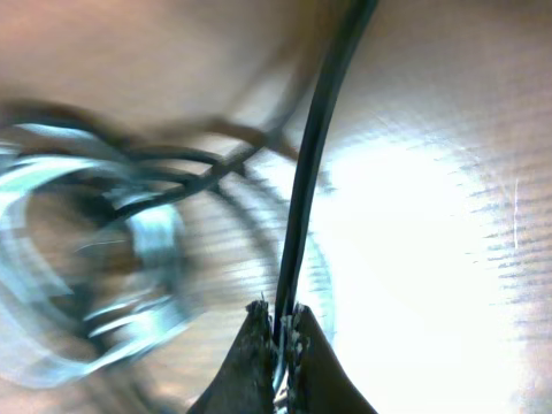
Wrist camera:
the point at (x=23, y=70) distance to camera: 13.3 cm
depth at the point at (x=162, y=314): 17.9 cm
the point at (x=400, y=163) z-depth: 12.1 cm
